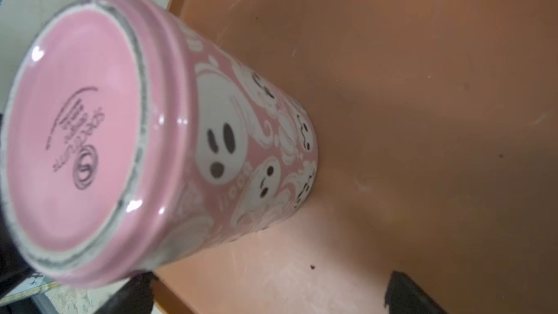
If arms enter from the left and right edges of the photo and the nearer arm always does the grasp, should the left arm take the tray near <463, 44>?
No.
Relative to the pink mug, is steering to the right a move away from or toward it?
Away from.
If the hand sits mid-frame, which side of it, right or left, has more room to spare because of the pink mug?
Right.
